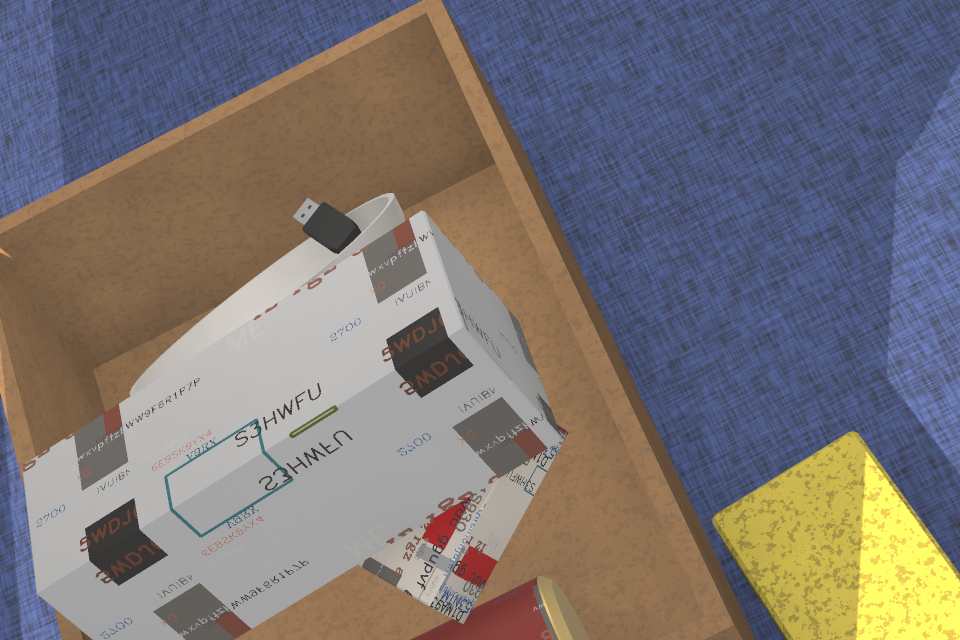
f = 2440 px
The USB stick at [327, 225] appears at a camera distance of 117 cm.
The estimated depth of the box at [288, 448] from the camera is 96 cm.
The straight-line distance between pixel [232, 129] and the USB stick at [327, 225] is 7 cm.
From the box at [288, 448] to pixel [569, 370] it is 23 cm.
